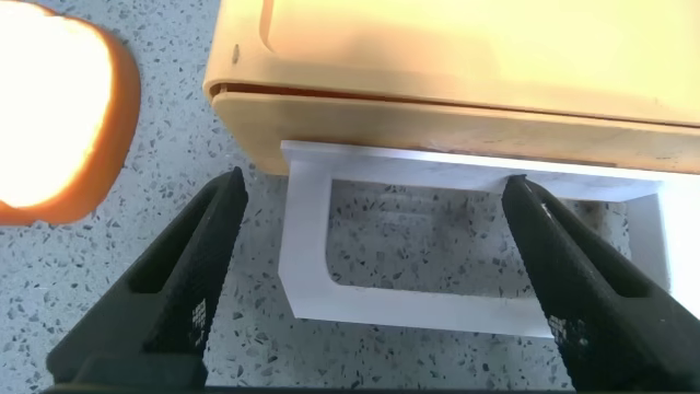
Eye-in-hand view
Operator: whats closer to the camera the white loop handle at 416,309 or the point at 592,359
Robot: point at 592,359
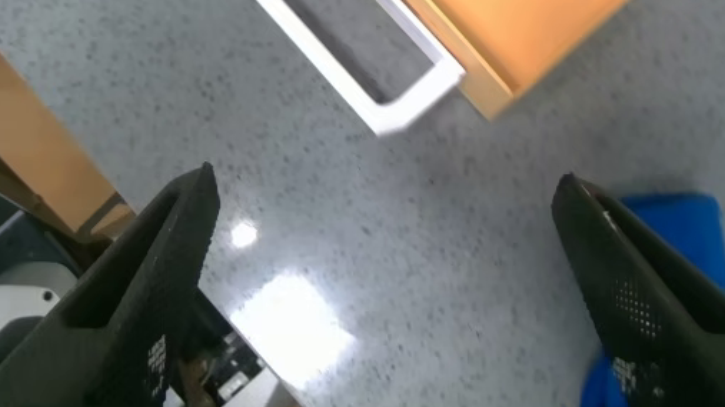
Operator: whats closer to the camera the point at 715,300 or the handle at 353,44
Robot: point at 715,300
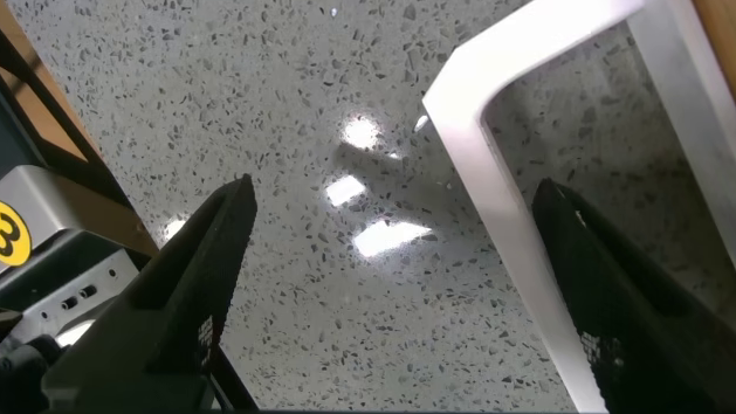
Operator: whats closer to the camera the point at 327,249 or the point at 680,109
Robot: point at 680,109
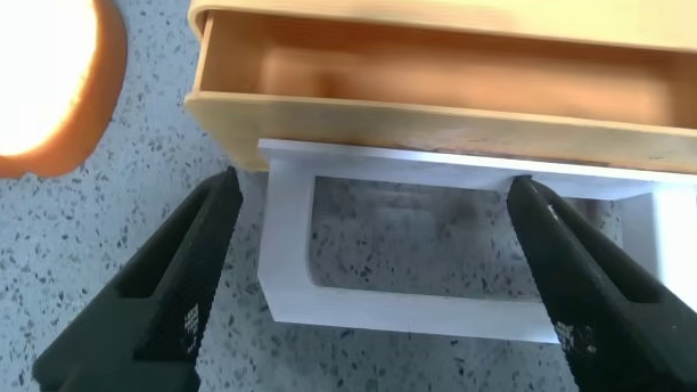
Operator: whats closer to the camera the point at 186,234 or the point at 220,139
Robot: point at 186,234
